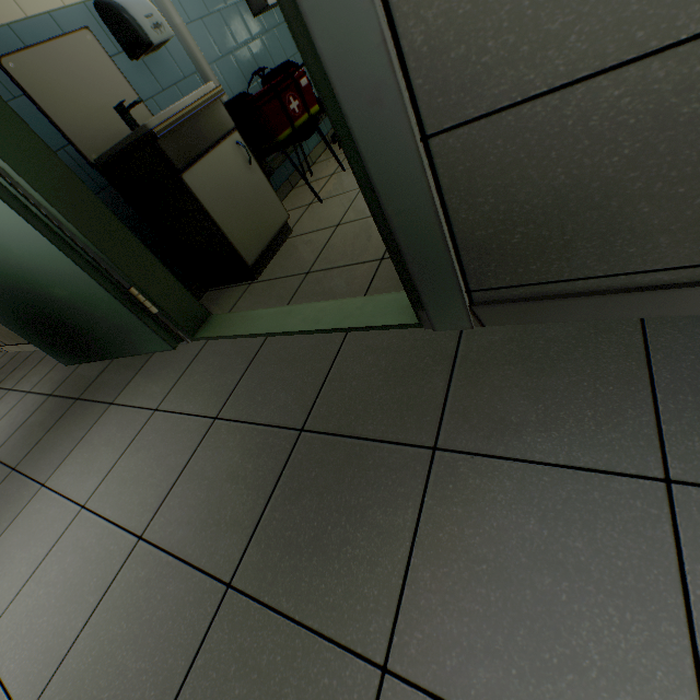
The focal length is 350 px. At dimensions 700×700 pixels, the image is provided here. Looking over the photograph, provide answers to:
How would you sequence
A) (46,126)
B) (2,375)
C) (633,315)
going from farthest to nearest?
1. (2,375)
2. (46,126)
3. (633,315)

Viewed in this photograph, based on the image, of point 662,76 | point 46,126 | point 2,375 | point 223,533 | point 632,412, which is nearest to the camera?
point 662,76

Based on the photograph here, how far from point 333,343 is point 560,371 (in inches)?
34.1

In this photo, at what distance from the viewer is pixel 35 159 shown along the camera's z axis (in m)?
1.53

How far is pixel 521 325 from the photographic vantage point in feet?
3.78

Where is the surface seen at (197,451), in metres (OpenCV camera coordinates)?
(-0.64, 0.42, 1.46)

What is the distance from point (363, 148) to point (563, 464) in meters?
0.91

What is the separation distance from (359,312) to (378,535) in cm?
91

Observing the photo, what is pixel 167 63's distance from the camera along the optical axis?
7.98 feet

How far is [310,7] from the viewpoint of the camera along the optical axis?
699 millimetres

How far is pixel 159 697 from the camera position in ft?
2.91

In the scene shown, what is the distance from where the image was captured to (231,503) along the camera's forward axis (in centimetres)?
120

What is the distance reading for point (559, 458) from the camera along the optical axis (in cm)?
84

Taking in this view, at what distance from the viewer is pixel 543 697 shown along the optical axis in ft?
2.00

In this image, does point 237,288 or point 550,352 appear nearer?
point 550,352

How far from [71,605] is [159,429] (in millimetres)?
696

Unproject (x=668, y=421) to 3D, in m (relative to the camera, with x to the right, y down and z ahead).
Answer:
(0.72, 0.16, 0.80)

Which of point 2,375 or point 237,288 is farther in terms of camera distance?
point 2,375

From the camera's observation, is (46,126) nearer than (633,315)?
No

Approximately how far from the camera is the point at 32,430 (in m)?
2.37

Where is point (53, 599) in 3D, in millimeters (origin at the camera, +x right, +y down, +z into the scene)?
(-1075, 904, 1267)

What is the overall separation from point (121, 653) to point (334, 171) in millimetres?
3414

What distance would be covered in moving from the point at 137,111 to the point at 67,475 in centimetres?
222
